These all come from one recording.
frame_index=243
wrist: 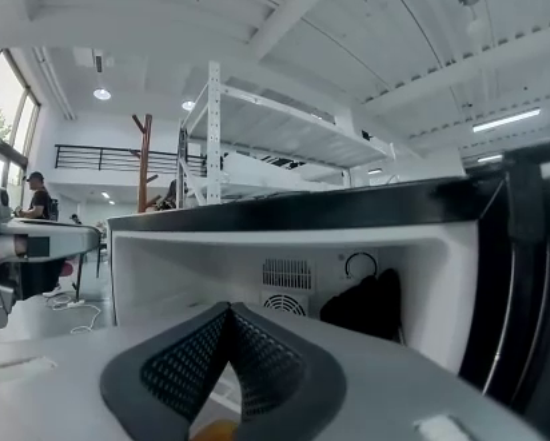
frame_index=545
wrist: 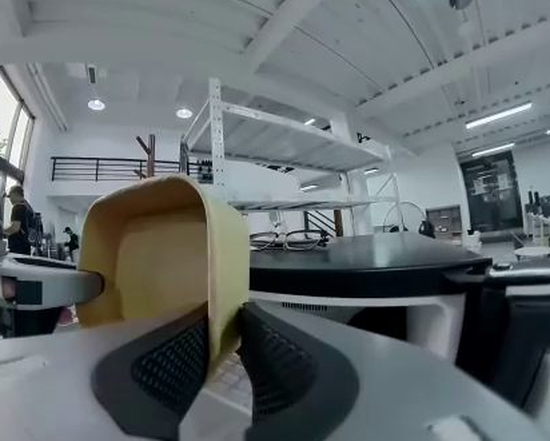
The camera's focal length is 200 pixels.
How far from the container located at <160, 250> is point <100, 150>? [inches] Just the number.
283.8

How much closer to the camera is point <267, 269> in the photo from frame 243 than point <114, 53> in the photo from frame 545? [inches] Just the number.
21.1

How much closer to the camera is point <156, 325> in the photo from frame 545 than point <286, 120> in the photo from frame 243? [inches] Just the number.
41.3

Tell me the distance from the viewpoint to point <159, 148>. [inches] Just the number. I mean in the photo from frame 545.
209.6

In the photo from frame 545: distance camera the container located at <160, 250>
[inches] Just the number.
5.5

